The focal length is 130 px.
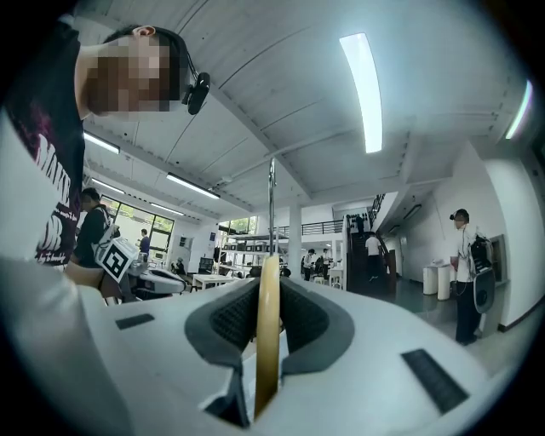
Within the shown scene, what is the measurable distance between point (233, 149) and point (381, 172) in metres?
2.68

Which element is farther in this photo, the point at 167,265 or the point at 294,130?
the point at 167,265

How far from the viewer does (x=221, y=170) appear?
7.788 feet

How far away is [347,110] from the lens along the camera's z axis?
1.09m

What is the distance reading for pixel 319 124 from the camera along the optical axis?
134.7 centimetres

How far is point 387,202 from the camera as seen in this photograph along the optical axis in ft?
9.27

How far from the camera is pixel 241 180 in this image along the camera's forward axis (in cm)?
271.0

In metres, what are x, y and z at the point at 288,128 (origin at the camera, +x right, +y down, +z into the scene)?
(0.201, -1.129, 1.454)

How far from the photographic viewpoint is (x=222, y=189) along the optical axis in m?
3.09

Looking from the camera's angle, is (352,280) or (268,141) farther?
(352,280)

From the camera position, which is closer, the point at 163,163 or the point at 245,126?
the point at 245,126

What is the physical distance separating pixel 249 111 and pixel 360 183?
243.5 centimetres

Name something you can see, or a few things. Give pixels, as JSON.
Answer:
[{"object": "wooden hanger", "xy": [266, 307]}]

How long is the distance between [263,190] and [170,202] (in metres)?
3.14

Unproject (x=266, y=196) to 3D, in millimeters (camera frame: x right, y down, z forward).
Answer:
(-145, -522, 3311)

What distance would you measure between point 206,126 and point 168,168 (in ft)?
4.57

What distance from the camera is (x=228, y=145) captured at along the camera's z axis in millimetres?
1762

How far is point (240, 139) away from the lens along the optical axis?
1655mm
